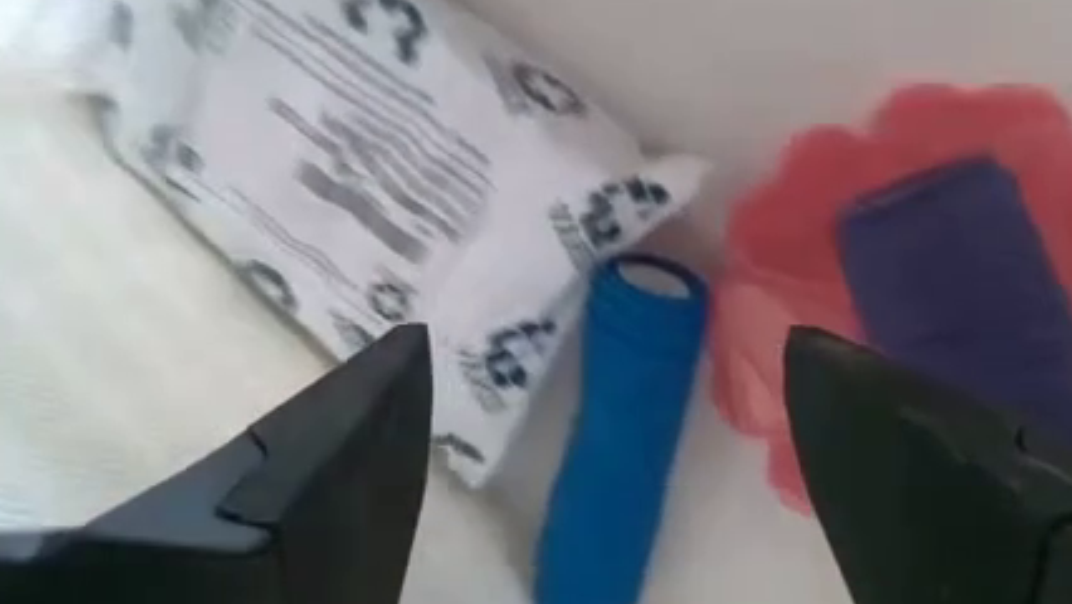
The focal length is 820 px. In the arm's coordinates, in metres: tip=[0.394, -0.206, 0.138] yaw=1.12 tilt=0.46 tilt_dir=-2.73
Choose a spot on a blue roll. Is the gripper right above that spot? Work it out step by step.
Blue roll: pixel (642, 323)
Spot straight below the gripper: (735, 259)
Offset right in the image ≈ -0.021 m
Offset up in the image ≈ -0.016 m
Image right, in the arm's axes = (cos(yaw), sin(yaw)) = (cos(1.12), sin(1.12)) = (0.436, 0.900)
Image up, in the arm's axes = (-sin(yaw), cos(yaw)) = (-0.900, 0.436)
Move = offset right × image right + offset up × image up = -0.021 × (0.436, 0.900) + (-0.016) × (-0.900, 0.436) = (0.005, -0.026) m
Goal = tip + move = (0.394, -0.206) + (0.005, -0.026) = (0.399, -0.232) m
Length of the move = √(0.005² + (-0.026)²) = 0.026 m
Lined up (within 0.02 m)? 0.026 ≥ 0.02, so no
